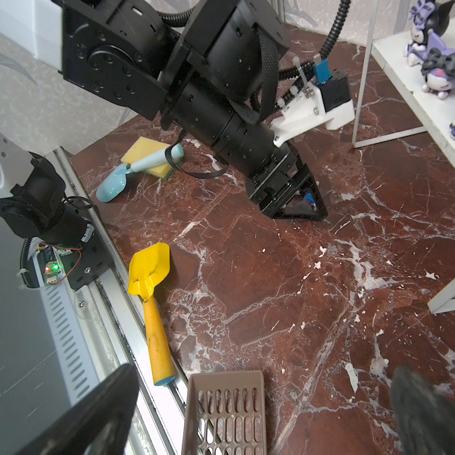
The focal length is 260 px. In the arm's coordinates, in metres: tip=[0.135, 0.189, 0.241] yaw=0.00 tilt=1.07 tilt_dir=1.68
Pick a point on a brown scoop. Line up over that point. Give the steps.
Brown scoop: at (225, 413)
Going straight down, the gripper lands at: (299, 400)
Offset right in the picture ≈ -0.084 m
Offset up in the picture ≈ -0.011 m
Picture right, in the arm's axes = (cos(yaw), sin(yaw)) = (cos(0.00), sin(0.00)) = (1.000, 0.000)
Picture up, in the arm's axes = (-sin(yaw), cos(yaw)) = (0.000, 1.000)
Move = offset right * picture right + offset up * picture up = -0.084 * (1.000, 0.000) + (-0.011) * (0.000, 1.000) = (-0.084, -0.011) m
Goal = tip + move = (0.135, 0.189) + (-0.084, -0.011) = (0.051, 0.178) m
Distance to move = sqrt((-0.084)^2 + (-0.011)^2) = 0.085 m
Lined up before the move (within 0.02 m)? 0.085 >= 0.02, so no
